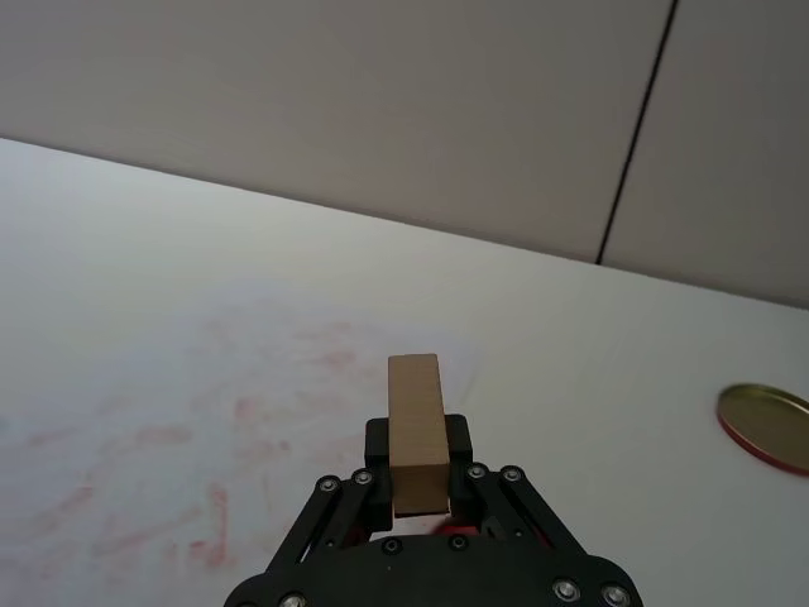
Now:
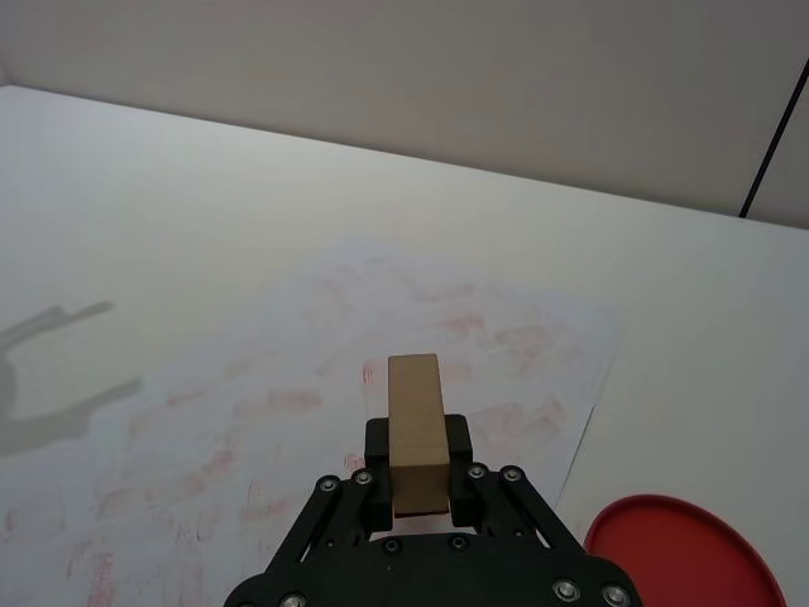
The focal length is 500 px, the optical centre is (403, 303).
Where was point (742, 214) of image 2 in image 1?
[598, 261]
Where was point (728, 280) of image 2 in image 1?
[575, 317]
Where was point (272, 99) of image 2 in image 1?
[173, 143]
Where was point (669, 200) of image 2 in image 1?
[534, 247]
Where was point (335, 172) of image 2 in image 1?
[232, 215]
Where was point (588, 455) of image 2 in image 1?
hidden
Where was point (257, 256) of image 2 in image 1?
[143, 295]
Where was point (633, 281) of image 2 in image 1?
[495, 318]
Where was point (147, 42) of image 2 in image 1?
[43, 80]
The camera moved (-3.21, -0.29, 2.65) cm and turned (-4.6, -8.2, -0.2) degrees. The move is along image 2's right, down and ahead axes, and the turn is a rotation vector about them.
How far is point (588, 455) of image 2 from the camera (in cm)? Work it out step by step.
Same point in image 1: hidden, so can't triangulate
Estimated depth ≈ 22.7 cm
